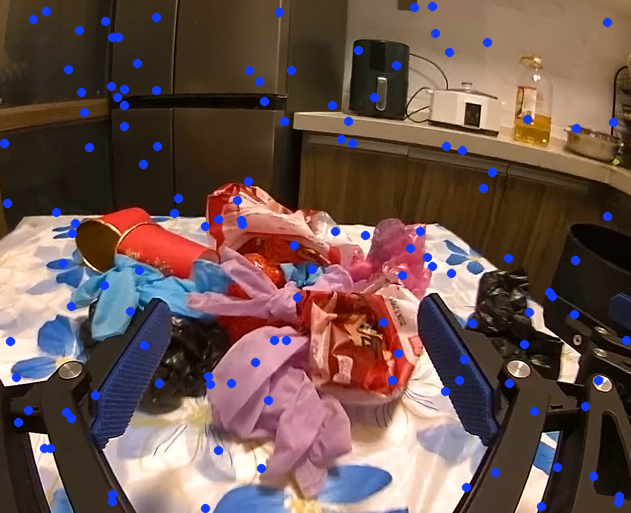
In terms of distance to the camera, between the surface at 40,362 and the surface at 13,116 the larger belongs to the surface at 13,116.
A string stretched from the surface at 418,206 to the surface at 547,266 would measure 0.469 m.
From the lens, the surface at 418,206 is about 0.935 m away.
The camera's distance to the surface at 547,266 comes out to 0.871 m.
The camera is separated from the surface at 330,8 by 0.999 m.
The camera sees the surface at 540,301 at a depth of 0.924 m.
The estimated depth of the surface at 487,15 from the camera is 1.024 m.
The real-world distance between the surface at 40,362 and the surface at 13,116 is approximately 1.010 m.
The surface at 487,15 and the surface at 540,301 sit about 1.159 m from each other.
